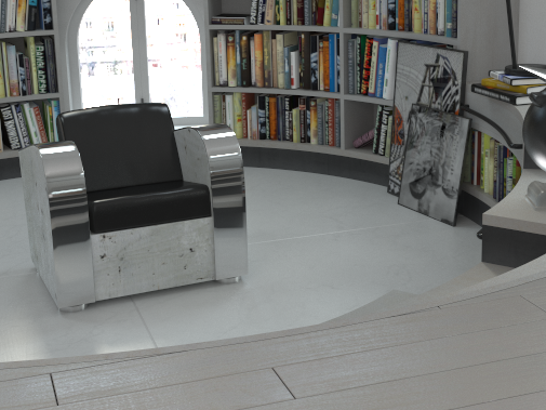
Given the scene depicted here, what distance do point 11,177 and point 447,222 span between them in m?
2.77

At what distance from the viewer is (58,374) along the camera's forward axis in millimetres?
1803

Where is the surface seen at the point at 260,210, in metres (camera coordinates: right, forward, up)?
(-0.07, 5.19, -0.03)

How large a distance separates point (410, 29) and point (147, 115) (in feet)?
5.55

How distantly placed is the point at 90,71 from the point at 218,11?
24.7 m

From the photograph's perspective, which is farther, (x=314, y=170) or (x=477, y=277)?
(x=314, y=170)

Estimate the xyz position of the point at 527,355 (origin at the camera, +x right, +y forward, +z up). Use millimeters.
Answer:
(480, 1825, -283)

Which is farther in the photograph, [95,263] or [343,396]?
[95,263]

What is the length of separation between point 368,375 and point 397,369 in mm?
60

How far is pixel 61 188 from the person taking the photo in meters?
3.74

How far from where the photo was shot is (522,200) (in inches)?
134

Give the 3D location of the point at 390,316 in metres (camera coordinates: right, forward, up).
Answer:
(0.25, 2.02, -0.23)

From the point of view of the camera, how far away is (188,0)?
6.35 m

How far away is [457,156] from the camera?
15.7ft

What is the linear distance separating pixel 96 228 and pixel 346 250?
1.25m

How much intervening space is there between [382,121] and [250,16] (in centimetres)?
109

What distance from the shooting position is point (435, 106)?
16.4ft

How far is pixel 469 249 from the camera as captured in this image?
4484 mm

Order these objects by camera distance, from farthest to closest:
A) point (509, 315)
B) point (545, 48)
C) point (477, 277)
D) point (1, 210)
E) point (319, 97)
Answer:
point (319, 97) → point (1, 210) → point (545, 48) → point (477, 277) → point (509, 315)

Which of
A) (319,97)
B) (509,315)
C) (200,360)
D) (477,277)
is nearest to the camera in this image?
(200,360)

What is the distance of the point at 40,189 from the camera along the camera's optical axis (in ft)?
12.7

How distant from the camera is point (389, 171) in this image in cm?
540

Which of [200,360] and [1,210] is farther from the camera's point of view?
[1,210]
